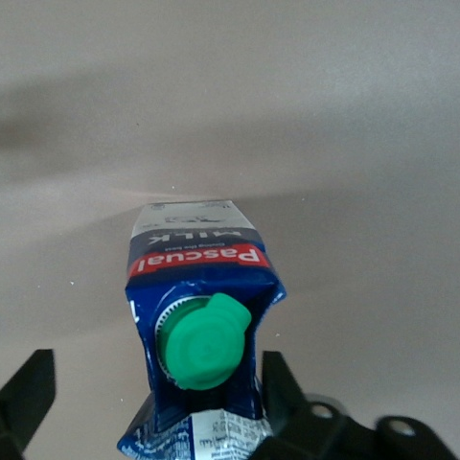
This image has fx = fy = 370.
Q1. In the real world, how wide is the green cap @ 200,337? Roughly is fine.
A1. 3 cm

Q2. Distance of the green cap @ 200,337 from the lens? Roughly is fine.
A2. 13 cm

